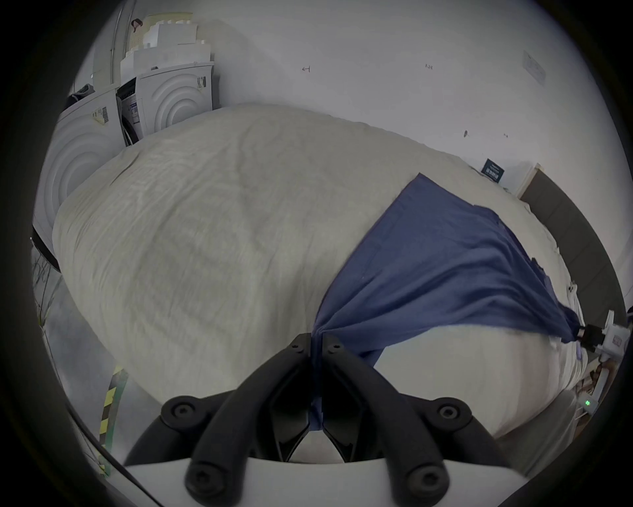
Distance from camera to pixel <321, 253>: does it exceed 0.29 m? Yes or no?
no
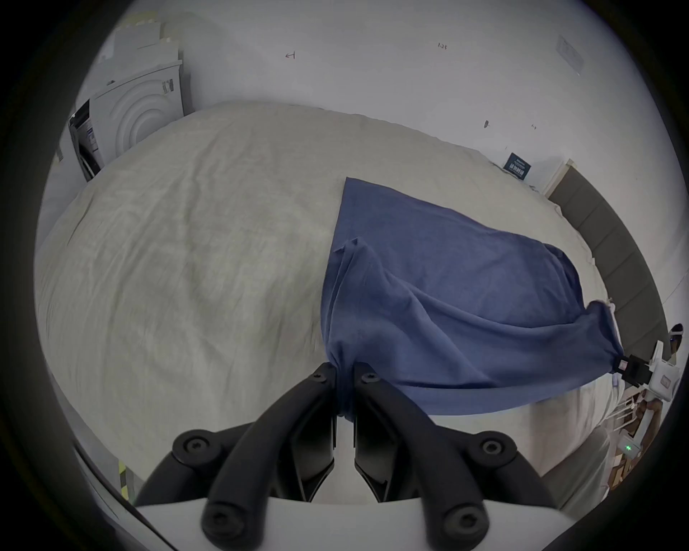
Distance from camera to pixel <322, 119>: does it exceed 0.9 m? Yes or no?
no
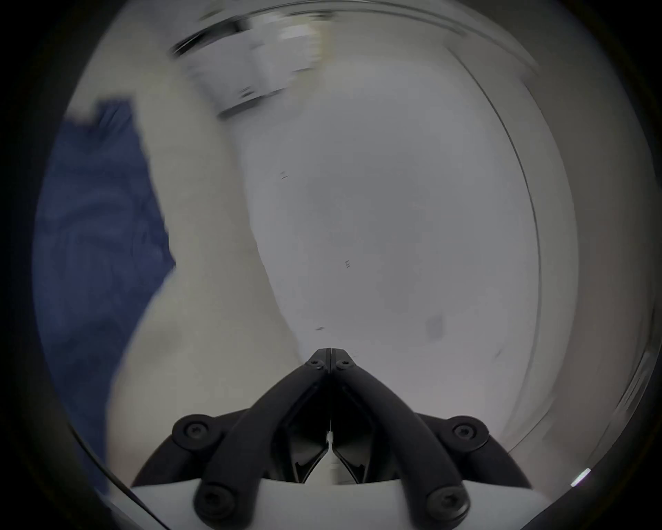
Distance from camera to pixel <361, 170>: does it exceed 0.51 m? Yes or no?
yes
